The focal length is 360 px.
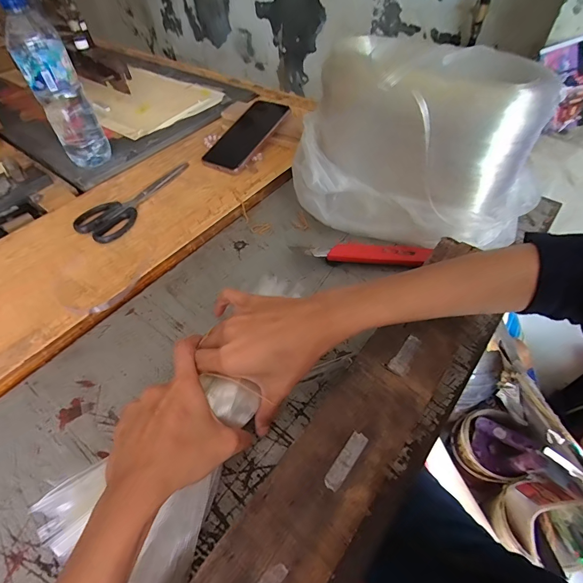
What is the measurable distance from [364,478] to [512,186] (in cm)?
34.8

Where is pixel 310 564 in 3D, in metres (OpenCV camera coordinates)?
(0.012, 0.169, 0.222)

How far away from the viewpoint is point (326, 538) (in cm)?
23.0

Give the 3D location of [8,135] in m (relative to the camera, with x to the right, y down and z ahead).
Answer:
(-0.527, -0.290, 0.669)

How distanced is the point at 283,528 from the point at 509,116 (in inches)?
15.40

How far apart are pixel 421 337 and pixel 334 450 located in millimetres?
126

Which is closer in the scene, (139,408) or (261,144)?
(139,408)

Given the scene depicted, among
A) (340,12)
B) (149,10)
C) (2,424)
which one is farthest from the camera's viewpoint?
(149,10)

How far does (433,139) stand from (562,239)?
156mm

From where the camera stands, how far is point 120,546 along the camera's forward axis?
188mm

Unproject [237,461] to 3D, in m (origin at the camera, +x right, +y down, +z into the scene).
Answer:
(-0.046, 0.144, 0.306)

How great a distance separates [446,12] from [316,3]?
39.9 cm

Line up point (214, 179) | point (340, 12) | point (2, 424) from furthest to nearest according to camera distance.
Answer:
1. point (340, 12)
2. point (214, 179)
3. point (2, 424)

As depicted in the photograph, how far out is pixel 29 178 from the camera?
54.9 centimetres

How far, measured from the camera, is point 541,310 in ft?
0.892

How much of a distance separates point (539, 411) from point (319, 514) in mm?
719

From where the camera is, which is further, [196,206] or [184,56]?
[184,56]

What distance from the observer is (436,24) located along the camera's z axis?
2.864 ft

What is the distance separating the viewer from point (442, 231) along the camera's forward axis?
0.402 meters

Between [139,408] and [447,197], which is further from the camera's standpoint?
[447,197]

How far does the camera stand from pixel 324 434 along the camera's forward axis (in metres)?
0.268

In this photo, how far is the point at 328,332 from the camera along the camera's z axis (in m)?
0.263

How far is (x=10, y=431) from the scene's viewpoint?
330 mm
